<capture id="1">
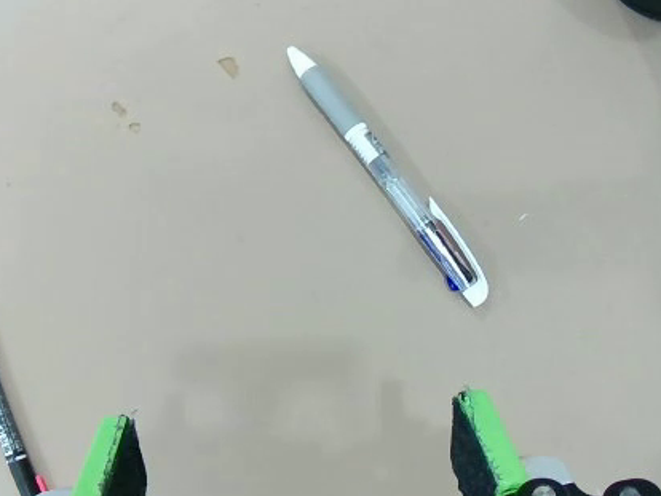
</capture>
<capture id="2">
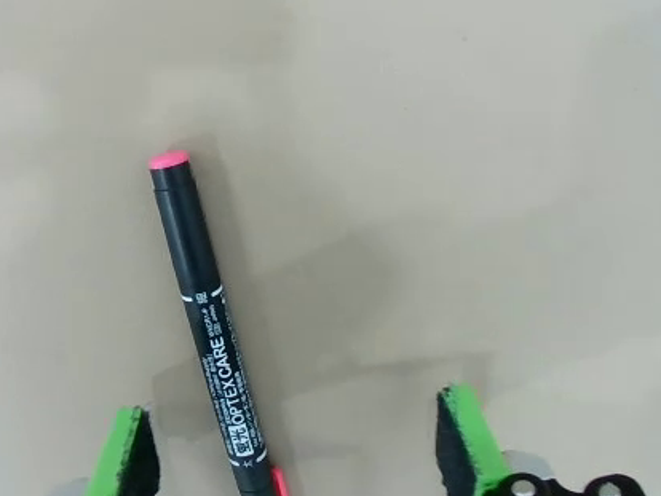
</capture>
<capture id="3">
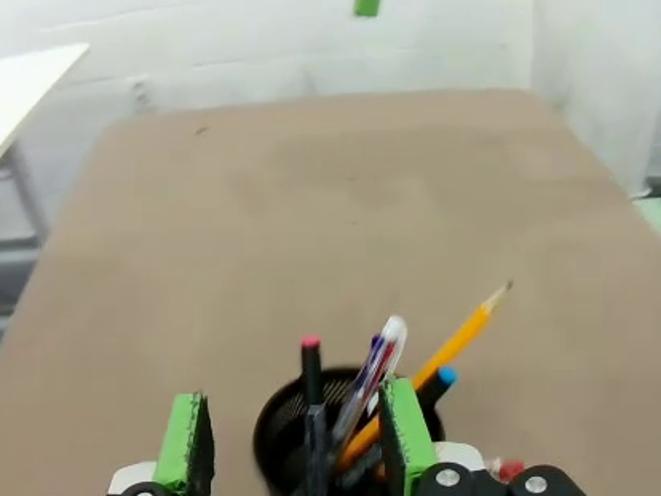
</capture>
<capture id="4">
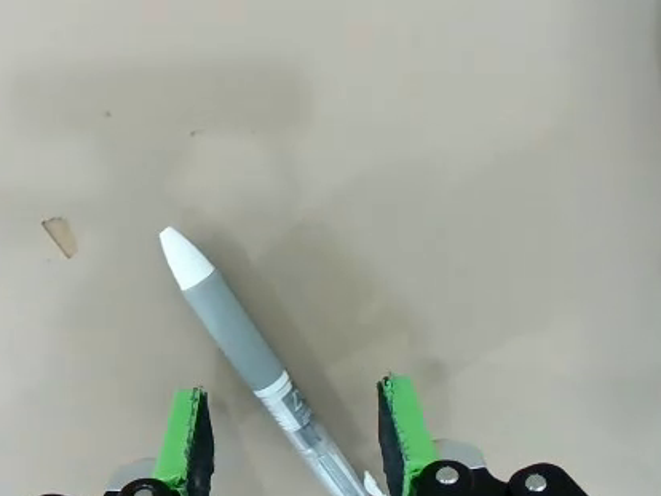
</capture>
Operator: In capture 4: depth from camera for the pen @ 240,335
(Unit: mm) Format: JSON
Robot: {"result_mm": 152}
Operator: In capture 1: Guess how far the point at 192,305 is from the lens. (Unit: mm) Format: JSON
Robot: {"result_mm": 252}
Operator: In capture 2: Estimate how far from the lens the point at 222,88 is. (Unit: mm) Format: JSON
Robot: {"result_mm": 125}
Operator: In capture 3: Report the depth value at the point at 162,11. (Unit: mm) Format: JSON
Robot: {"result_mm": 1468}
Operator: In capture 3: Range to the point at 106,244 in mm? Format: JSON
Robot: {"result_mm": 512}
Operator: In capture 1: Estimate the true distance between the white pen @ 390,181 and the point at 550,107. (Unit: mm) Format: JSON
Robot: {"result_mm": 87}
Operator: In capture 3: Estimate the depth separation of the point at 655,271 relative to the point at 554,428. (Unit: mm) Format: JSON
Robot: {"result_mm": 112}
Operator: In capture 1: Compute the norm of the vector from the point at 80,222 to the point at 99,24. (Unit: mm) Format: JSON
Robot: {"result_mm": 108}
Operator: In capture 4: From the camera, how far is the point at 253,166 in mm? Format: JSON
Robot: {"result_mm": 150}
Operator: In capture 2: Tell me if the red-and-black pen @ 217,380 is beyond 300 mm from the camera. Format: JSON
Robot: {"result": false}
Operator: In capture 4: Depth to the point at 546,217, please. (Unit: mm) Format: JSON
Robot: {"result_mm": 164}
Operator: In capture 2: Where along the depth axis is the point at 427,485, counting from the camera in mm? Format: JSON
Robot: {"result_mm": 174}
